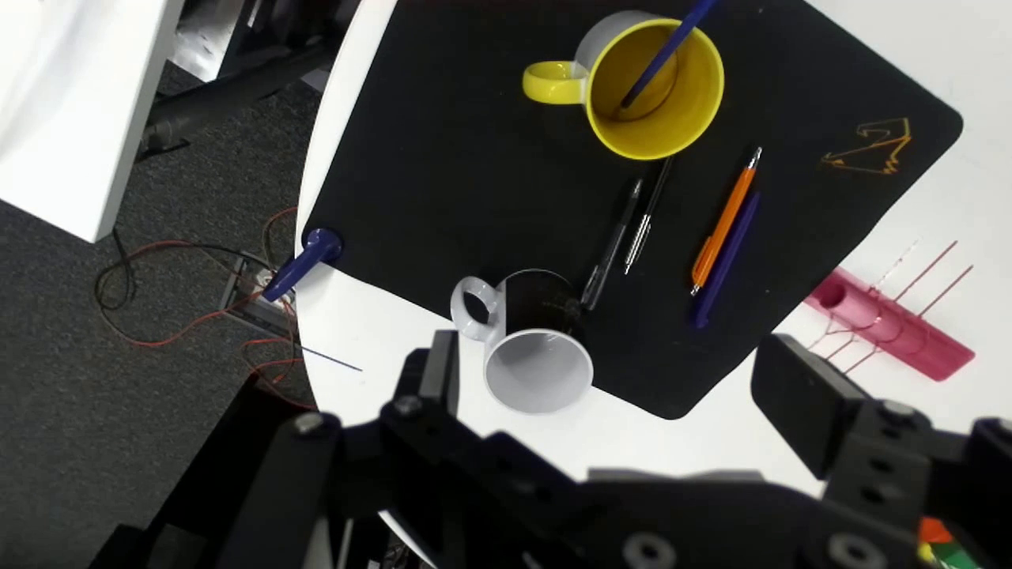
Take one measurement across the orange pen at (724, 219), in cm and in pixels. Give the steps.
Real size ≈ 14.0 cm
Edges: (690, 293), (759, 146)
Size in pixels = √((759 − 690)² + (293 − 146)²) = 162 px
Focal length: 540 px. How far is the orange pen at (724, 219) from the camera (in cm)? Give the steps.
Distance from the camera = focal length × real size ÷ size in pixels = 540 × 14.0 ÷ 162 = 46.7 cm
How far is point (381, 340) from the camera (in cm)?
54.4
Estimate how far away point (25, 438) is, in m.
1.679
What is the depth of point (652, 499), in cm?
8.3
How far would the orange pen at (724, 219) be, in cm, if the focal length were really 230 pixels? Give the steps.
Distance from the camera = focal length × real size ÷ size in pixels = 230 × 14.0 ÷ 162 = 19.9 cm
